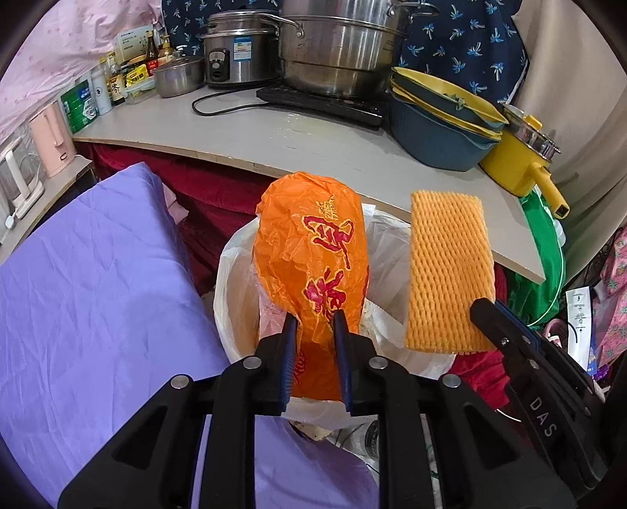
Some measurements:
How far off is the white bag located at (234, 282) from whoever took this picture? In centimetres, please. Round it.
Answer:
~23 cm
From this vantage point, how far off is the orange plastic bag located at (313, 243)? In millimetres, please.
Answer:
~120 mm
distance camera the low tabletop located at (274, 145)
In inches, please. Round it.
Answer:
~14 in
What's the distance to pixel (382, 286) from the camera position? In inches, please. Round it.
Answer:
~13 in
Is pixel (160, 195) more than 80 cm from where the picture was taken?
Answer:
No
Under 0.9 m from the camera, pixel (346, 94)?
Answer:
Yes
